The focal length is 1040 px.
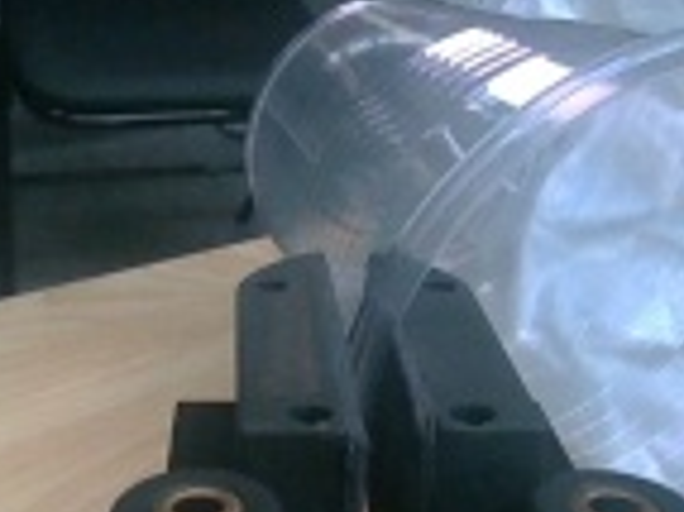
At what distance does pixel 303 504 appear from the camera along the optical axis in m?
0.081

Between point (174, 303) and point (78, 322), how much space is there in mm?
49

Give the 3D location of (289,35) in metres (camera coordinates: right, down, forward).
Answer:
(-0.062, -0.247, 1.187)

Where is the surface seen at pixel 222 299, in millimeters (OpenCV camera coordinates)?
(-61, 22, 519)

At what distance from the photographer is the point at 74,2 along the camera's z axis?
3.822 feet

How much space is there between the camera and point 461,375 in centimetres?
8.9

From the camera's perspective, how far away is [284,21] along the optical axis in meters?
1.219

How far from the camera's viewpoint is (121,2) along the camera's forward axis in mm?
1188

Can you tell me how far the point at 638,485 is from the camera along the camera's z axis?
7.6 cm

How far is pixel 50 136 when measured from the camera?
1715 millimetres

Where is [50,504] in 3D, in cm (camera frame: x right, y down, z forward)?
(-11.5, 9.8, 39.5)

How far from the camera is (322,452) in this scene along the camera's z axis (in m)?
0.081

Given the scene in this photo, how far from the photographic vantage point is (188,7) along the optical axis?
3.955 ft
